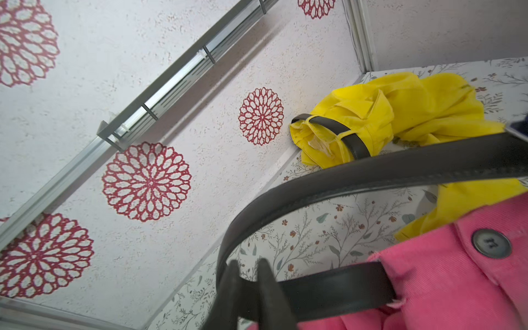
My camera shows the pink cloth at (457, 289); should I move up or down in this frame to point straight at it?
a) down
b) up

a)

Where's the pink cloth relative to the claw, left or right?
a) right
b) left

a)

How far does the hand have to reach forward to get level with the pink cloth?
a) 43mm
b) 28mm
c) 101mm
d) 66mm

b)

